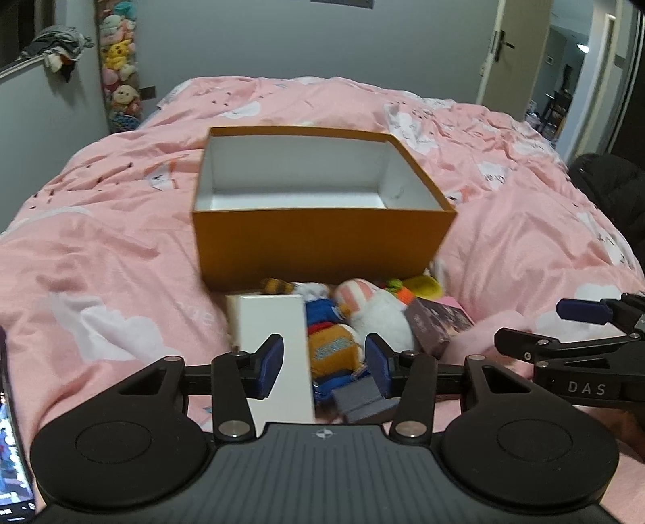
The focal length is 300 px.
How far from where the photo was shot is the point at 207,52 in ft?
4.945

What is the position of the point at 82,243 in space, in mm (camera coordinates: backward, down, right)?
(-261, -29, -275)

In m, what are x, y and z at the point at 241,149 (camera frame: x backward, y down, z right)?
(-0.427, -0.184, -0.127)

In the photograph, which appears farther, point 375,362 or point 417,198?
point 417,198

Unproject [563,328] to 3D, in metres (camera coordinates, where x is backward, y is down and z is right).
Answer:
(-0.244, 0.064, 0.260)

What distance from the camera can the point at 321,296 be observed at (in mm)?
302

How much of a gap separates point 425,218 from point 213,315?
253 millimetres

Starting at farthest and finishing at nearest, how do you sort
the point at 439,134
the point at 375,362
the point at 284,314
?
the point at 439,134 > the point at 284,314 > the point at 375,362

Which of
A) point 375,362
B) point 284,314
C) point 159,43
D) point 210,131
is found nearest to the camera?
point 375,362

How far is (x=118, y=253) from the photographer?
0.294 metres

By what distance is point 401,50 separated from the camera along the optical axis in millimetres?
1608

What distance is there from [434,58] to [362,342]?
217.3 centimetres

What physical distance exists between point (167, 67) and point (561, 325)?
233.4cm

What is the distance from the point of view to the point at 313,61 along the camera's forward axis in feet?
5.483

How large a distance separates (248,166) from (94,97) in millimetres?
1877

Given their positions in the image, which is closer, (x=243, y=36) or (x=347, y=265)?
(x=347, y=265)

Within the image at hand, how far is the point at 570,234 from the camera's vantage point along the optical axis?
333mm

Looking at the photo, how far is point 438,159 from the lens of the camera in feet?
2.161

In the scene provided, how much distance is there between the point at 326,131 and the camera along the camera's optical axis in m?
0.438

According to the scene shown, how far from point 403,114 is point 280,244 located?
2.121 feet

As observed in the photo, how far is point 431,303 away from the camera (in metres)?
0.294

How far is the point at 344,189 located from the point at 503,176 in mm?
433

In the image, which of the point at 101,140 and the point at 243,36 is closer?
the point at 101,140
